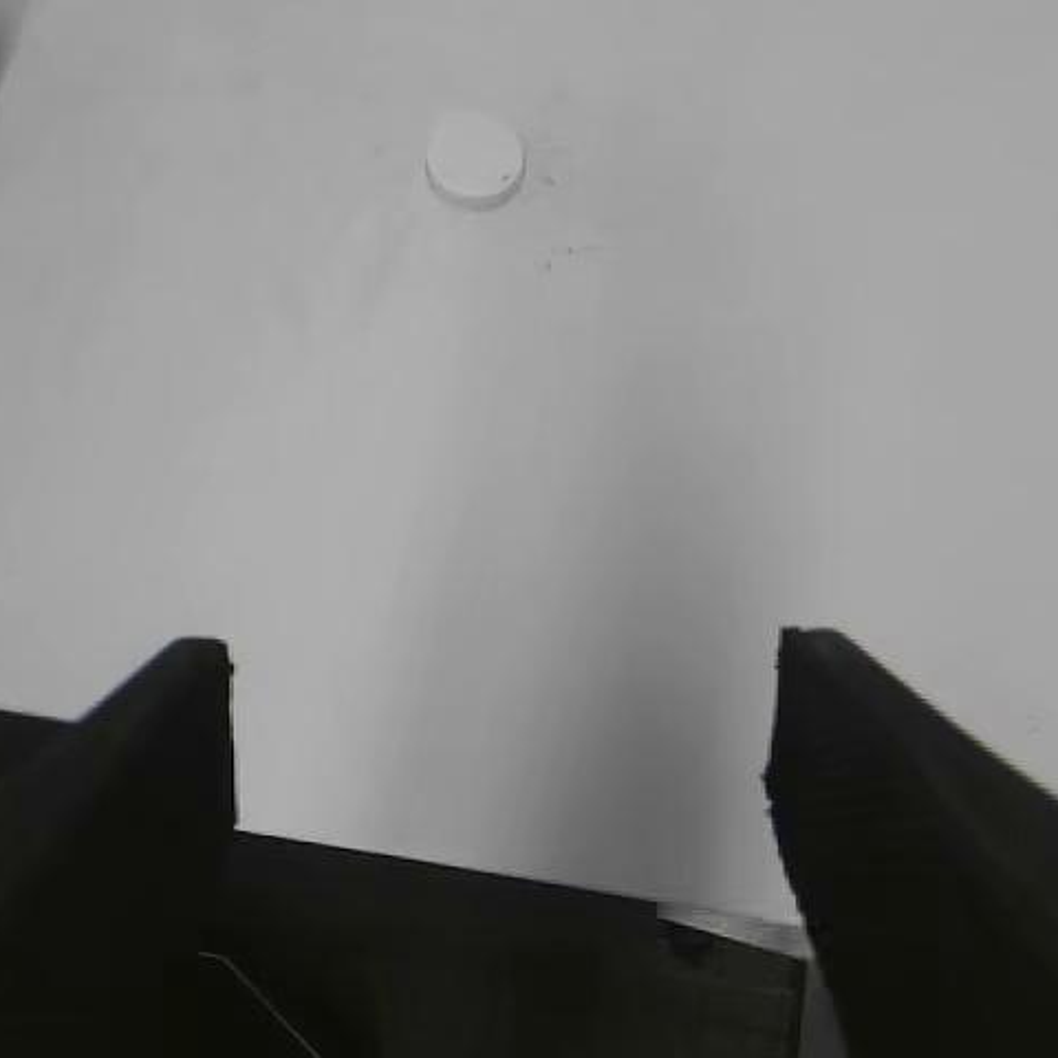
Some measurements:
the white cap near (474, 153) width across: 38mm
